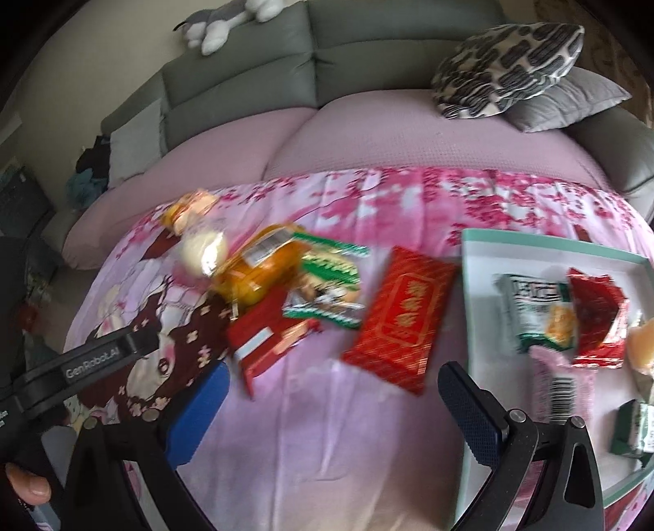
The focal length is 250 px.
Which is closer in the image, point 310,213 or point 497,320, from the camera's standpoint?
point 497,320

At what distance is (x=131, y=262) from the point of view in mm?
318

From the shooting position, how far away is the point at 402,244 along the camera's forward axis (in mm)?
225

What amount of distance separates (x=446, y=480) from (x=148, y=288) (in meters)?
0.37

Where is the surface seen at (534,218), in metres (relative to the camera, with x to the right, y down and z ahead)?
(0.230, -0.079, 0.208)

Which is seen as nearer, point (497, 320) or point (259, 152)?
point (497, 320)

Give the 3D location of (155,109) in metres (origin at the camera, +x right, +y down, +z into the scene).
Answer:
(-0.873, -0.889, 0.771)

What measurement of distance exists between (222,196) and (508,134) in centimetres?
51.5

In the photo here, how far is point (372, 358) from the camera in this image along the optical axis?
0.531 feet

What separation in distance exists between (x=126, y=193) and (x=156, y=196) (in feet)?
1.16

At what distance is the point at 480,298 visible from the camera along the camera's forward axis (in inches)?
6.85

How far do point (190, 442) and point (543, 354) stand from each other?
19.2cm

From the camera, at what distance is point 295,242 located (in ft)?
0.67

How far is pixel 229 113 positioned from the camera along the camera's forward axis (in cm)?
75.2

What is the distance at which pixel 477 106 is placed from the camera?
1.052ft

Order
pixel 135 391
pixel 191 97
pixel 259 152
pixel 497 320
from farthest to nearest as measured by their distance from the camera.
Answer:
1. pixel 191 97
2. pixel 259 152
3. pixel 135 391
4. pixel 497 320

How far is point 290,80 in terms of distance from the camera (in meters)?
0.67
